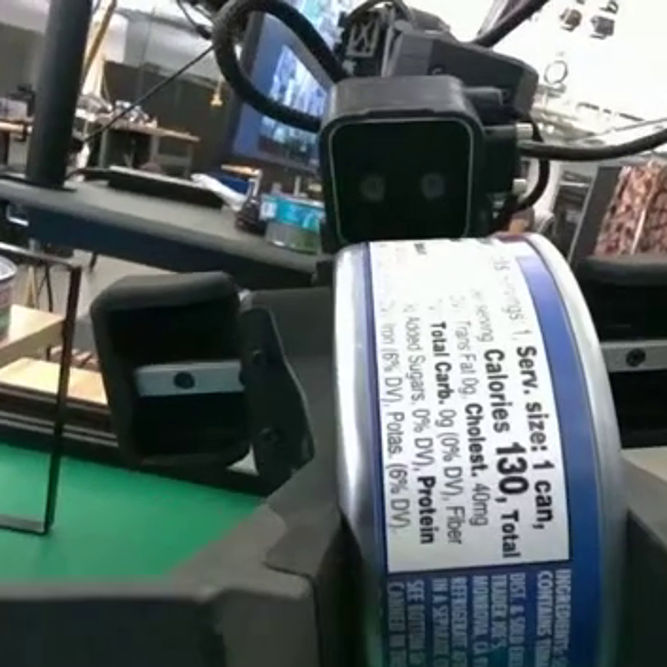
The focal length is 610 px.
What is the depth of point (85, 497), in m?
0.437
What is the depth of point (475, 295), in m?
0.087
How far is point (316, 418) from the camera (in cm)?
13.6
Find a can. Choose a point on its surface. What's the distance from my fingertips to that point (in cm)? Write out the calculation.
Where the fingertips would meet: pixel (466, 452), depth ≈ 11.0 cm
Can: pixel (477, 426), depth ≈ 7.7 cm
Forward = object depth - fingertip depth = 7.7 - 11.0 = -3.3 cm
Right of the fingertips ≈ -0.2 cm
Down from the fingertips ≈ -0.9 cm
Distance = √(forward² + right² + down²) = √((-3.3)² + (-0.2)² + (-0.9)²) = 3.4 cm
